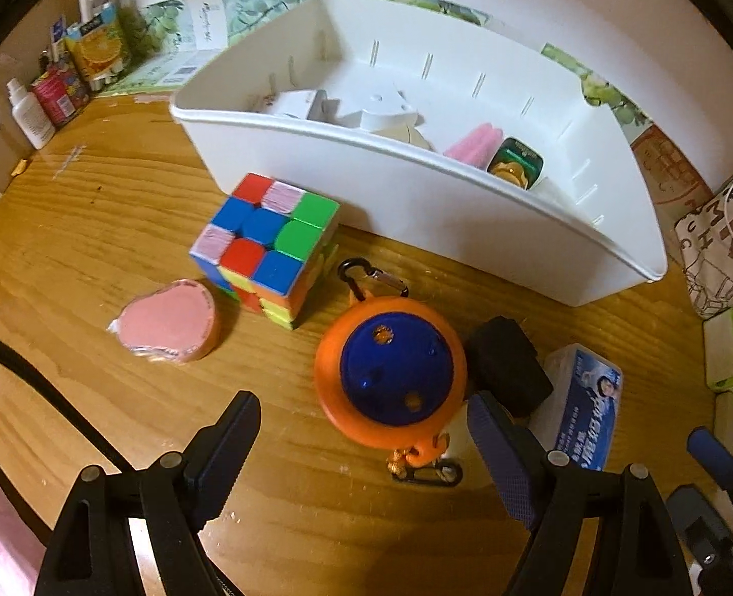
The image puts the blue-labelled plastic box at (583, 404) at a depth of 15 cm.
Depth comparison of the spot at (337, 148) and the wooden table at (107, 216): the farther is the wooden table at (107, 216).
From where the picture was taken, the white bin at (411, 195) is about 15 cm away.
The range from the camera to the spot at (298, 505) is 14 cm.
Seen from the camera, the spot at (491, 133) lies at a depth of 23 cm.
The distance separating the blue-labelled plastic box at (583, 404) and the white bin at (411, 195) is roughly 16 cm.
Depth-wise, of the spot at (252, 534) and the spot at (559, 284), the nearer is the spot at (252, 534).
